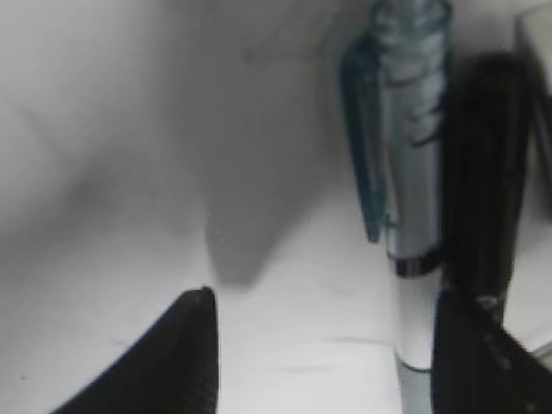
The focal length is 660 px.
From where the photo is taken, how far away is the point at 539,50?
0.285 feet

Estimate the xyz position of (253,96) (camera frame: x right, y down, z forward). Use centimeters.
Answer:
(-0.4, -1.7, 10.2)

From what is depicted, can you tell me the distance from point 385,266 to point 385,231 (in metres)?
0.02

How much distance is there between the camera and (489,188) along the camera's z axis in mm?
100

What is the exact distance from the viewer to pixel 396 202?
0.10 meters

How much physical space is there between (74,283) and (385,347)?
71 mm

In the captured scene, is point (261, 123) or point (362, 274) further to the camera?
point (362, 274)

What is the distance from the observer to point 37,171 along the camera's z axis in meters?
0.12

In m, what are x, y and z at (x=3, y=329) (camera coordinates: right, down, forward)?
(-0.060, 0.027, 0.152)

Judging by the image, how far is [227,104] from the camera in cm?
10.3

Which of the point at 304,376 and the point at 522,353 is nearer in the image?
the point at 522,353

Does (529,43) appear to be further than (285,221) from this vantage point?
No

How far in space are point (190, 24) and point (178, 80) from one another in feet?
0.03

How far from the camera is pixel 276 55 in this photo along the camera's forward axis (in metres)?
0.10

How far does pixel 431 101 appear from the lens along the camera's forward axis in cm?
9.2

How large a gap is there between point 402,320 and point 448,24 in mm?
63

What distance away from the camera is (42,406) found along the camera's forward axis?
180 mm
